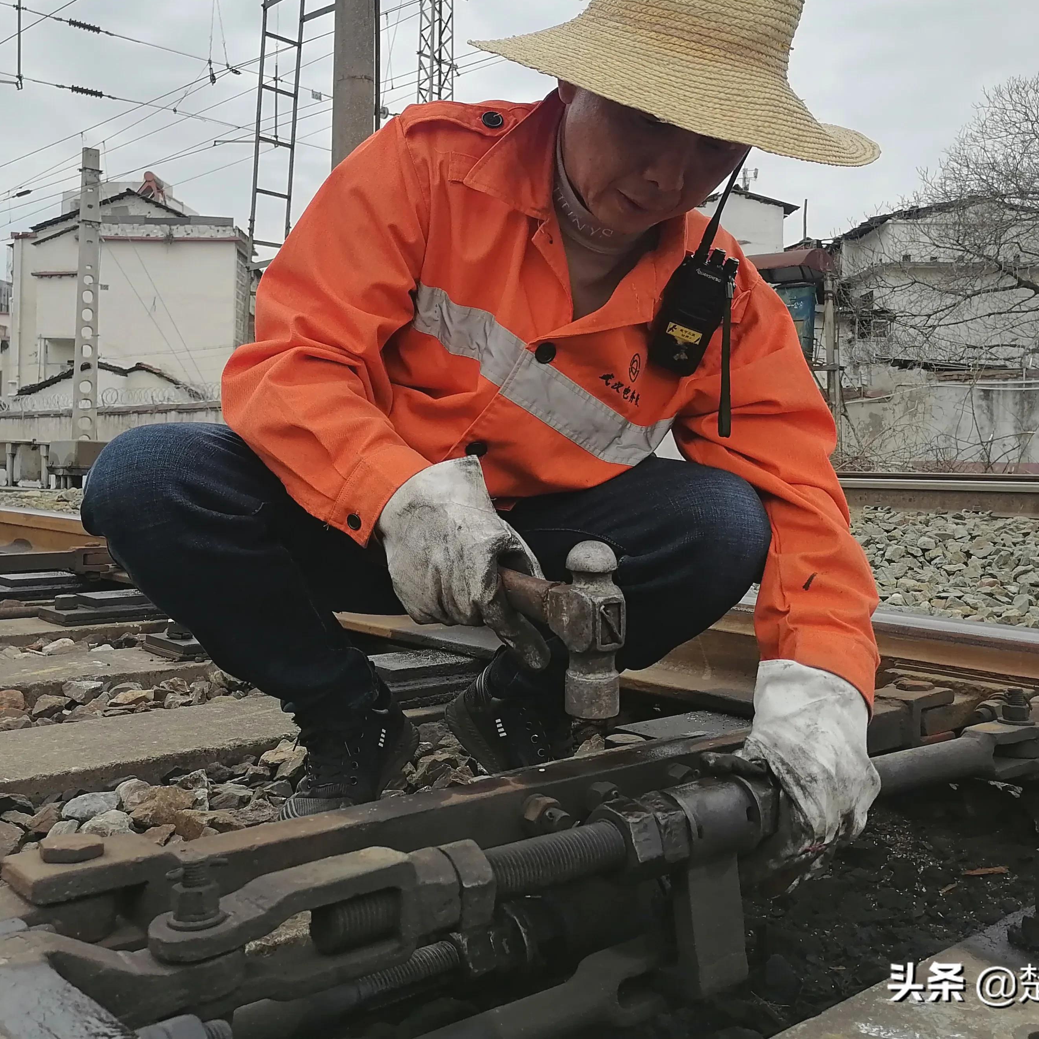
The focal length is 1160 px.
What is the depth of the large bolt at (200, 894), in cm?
104.4
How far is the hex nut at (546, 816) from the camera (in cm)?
145.8
